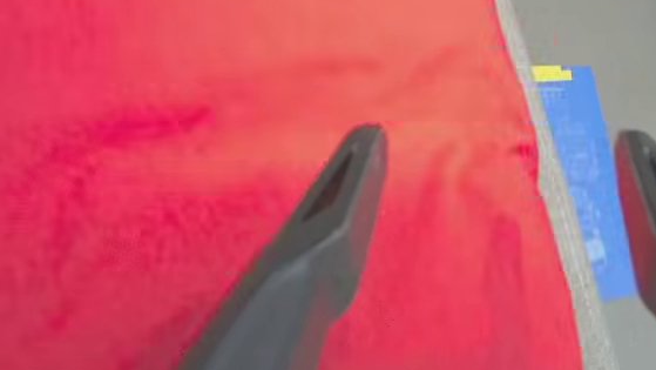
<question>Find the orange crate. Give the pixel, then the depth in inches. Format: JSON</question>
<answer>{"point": null, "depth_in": null}</answer>
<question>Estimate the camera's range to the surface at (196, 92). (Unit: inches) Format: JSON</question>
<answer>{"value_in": 7.3}</answer>
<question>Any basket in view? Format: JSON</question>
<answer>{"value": false}</answer>
